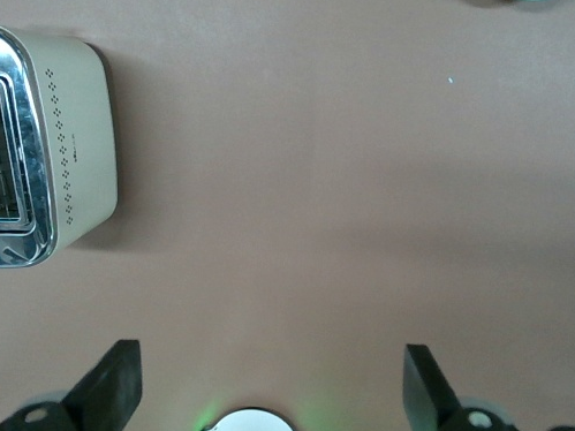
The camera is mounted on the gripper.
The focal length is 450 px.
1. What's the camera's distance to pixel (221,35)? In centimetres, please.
57.1 centimetres
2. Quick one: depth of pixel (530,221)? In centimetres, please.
61.5 centimetres
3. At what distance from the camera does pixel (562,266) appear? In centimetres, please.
63.0 centimetres
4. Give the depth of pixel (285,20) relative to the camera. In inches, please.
22.1 inches
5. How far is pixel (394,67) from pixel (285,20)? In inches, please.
6.0 inches
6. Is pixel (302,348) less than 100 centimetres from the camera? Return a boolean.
true
